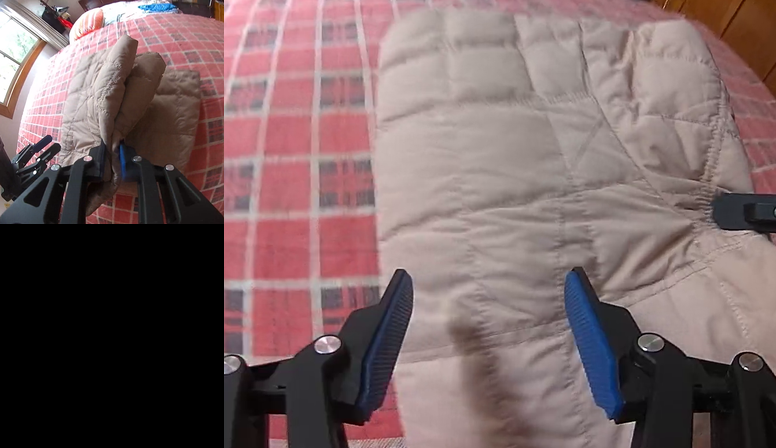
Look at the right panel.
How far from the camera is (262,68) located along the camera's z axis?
10.23 inches

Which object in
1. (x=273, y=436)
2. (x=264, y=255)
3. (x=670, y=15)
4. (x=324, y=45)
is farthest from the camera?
(x=670, y=15)

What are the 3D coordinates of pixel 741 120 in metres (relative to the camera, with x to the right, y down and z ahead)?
(0.370, -0.144, 0.428)

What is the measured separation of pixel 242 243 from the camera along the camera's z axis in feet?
0.618

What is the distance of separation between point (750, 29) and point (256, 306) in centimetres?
192.9

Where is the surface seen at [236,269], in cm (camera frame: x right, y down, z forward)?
(-16.7, 3.5, 17.9)

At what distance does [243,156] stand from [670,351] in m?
0.287

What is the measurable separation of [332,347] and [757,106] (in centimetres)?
68.3

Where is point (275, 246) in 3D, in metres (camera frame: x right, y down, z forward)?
(-0.145, 0.019, 0.196)

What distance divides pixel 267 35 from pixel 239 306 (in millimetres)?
292

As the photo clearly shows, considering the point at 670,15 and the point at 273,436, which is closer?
the point at 273,436

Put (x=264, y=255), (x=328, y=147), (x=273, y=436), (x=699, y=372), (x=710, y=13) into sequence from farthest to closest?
(x=710, y=13), (x=328, y=147), (x=264, y=255), (x=273, y=436), (x=699, y=372)

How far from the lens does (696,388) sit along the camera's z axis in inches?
2.63

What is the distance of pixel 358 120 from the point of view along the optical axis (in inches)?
10.25

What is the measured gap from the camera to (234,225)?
0.192 metres

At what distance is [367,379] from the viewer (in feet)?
0.226

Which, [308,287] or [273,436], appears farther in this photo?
[308,287]

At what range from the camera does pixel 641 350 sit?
0.241 feet

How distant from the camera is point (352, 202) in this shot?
22.8 centimetres

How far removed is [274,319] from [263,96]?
19.6cm

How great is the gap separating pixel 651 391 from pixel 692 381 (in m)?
0.014

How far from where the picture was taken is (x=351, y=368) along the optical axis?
0.071 meters

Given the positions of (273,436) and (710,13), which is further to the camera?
(710,13)
